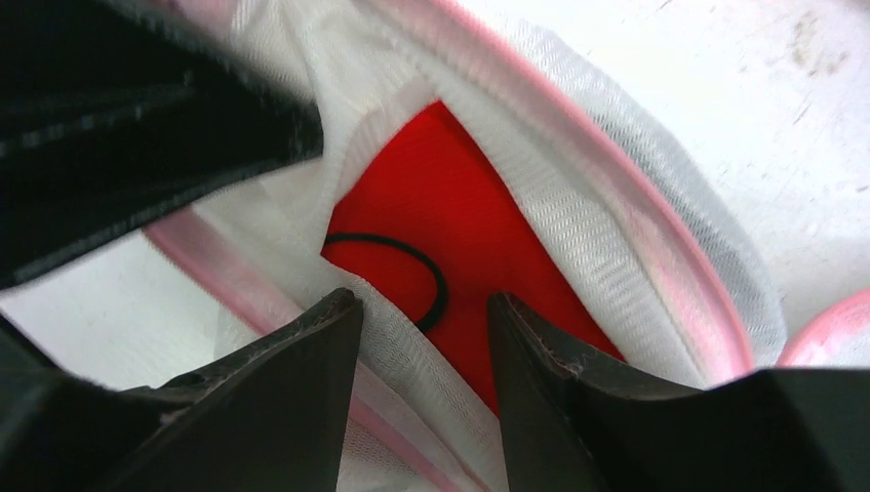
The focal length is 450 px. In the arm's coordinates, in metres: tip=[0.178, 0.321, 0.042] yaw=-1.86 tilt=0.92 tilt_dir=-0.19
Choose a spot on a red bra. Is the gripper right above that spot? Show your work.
Red bra: at (451, 216)
Going straight down, the gripper lands at: (423, 299)
Error right in the image ≈ 0.011 m
Error up in the image ≈ 0.027 m
Image right, in the arm's axes = (cos(yaw), sin(yaw)) = (cos(-1.86), sin(-1.86)) = (-0.285, -0.958)
Image up, in the arm's axes = (-sin(yaw), cos(yaw)) = (0.958, -0.285)
Move = error right · image right + error up · image up = 0.011 · (-0.285, -0.958) + 0.027 · (0.958, -0.285) = (0.023, -0.018) m
Target = tip + move = (0.178, 0.321) + (0.023, -0.018) = (0.201, 0.303) m
Length of the move = √(0.023² + (-0.018)²) = 0.029 m
Lined up (within 0.02 m)? 0.029 ≥ 0.02, so no
